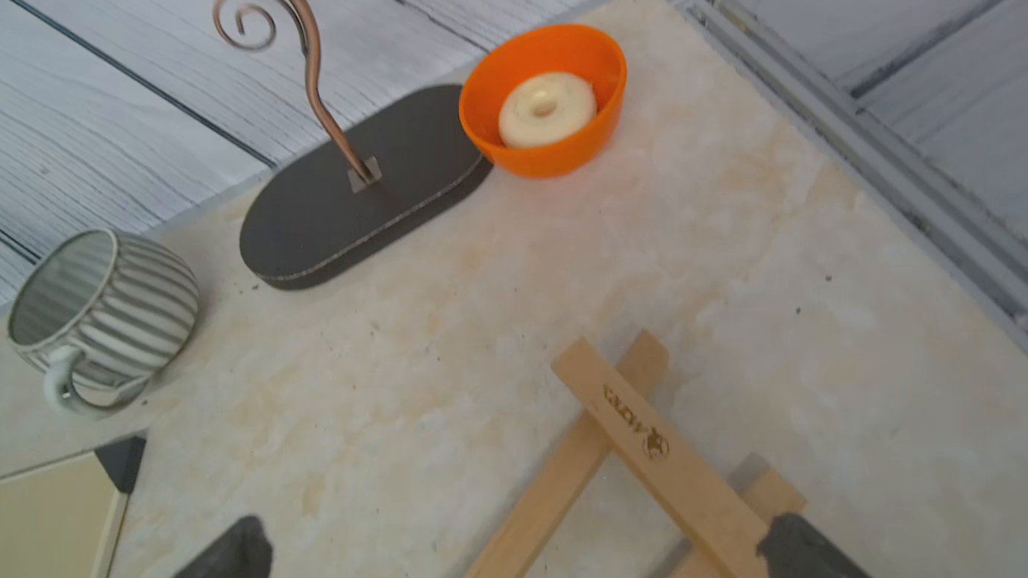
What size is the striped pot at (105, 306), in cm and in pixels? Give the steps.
Actual size ≈ 10.8 cm
Edges: (42, 260), (156, 371)
Size in the image = √((156 - 42)² + (371 - 260)²) = 159 px
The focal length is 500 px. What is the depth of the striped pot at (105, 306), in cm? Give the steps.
Distance = focal length × actual size / size in the image = 500 × 10.8 / 159 = 34.0 cm
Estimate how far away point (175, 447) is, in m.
0.32
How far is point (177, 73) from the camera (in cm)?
39.8
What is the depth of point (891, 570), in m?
0.20
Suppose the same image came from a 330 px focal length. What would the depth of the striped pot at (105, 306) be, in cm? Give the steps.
Distance = focal length × actual size / size in the image = 330 × 10.8 / 159 = 22.4 cm
